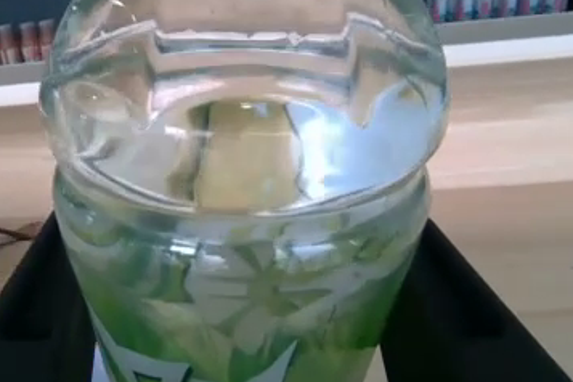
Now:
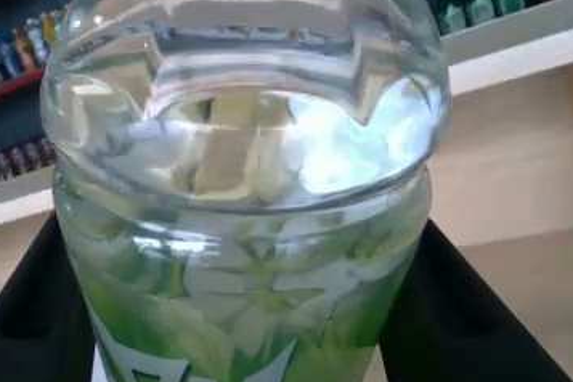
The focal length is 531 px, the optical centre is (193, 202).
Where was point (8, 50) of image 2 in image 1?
out of view
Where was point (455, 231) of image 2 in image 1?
hidden
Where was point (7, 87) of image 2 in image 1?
out of view
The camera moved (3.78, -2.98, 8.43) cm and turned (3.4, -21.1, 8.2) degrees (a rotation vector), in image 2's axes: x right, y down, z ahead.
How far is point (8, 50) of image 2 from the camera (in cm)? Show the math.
Same point in image 1: out of view, so can't triangulate
Depth ≈ 185.9 cm
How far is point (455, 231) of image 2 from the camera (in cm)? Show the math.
Same point in image 1: hidden, so can't triangulate
Depth ≈ 44.5 cm
